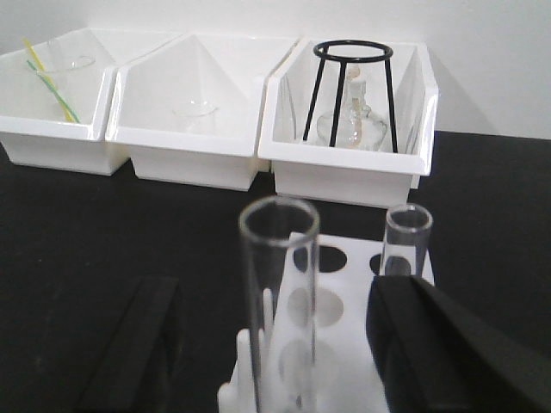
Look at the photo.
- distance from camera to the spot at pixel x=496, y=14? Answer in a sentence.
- Seen from the camera, the spot at pixel x=496, y=14 lies at a depth of 49.7 centimetres.
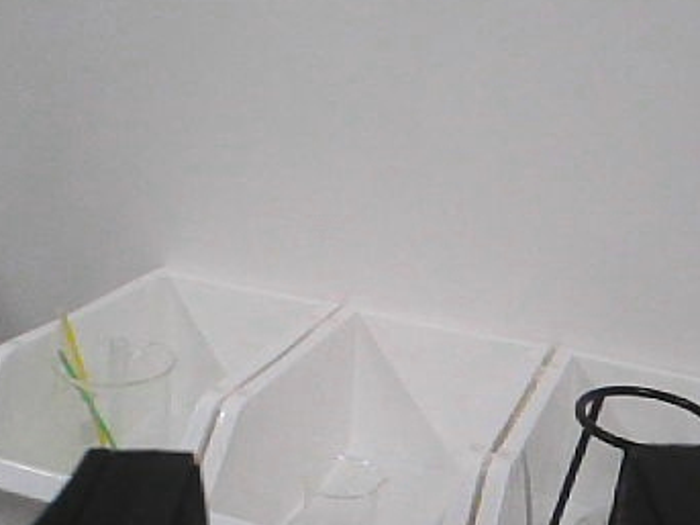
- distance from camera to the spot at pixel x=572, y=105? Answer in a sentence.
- Seen from the camera, the spot at pixel x=572, y=105 lies at a depth of 64.5 centimetres.
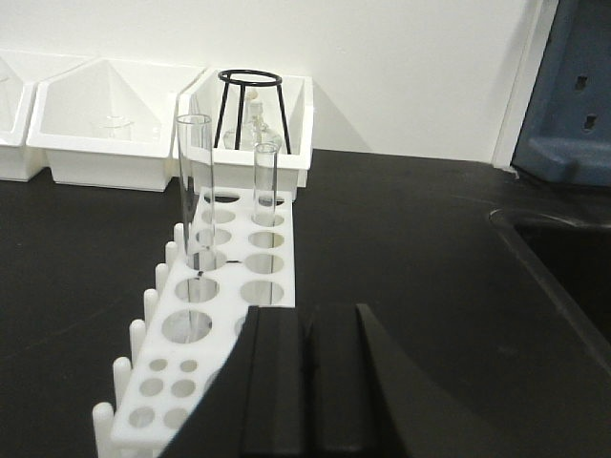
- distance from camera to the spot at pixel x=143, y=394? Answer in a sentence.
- Seen from the camera, the spot at pixel x=143, y=394 lies at a depth of 19.0 centimetres.
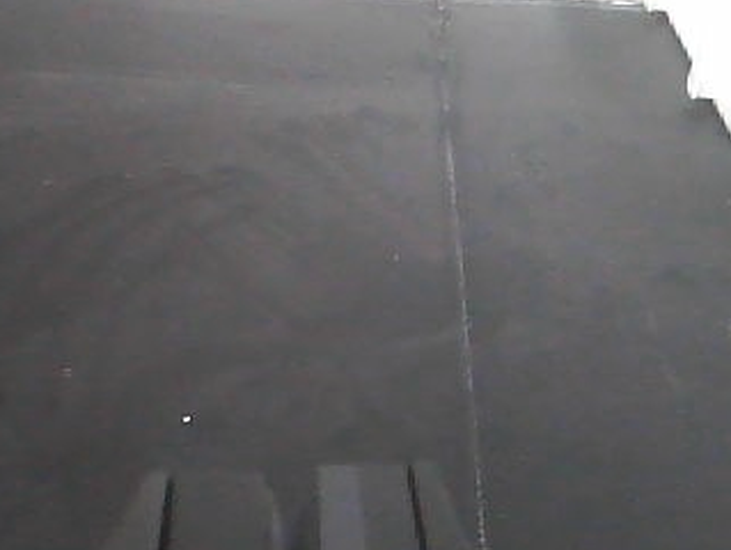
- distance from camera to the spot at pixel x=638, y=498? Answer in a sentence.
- Seen from the camera, the spot at pixel x=638, y=498 lies at a depth of 34.7 centimetres.
